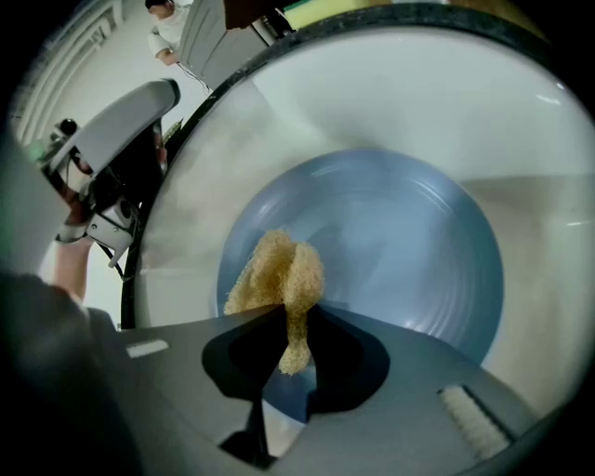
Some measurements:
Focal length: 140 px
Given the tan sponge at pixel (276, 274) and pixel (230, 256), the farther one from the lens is pixel (230, 256).
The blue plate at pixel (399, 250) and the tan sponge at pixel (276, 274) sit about 12.0 centimeters from each other.
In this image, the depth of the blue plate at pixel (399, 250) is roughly 12.2 centimeters.
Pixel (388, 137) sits 11.4 centimeters from the camera.
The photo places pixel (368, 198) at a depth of 14.1 centimeters.
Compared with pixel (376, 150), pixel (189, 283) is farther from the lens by 5.3 centimeters.
